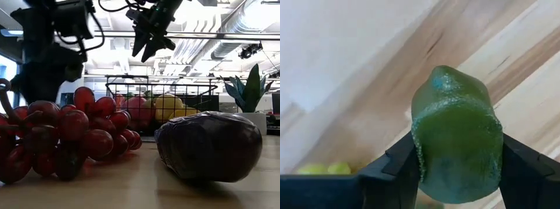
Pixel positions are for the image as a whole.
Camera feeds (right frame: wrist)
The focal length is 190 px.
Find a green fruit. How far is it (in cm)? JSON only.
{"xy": [455, 139], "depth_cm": 8.3}
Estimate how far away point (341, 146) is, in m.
0.138
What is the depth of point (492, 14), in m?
0.129
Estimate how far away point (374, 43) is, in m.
0.122
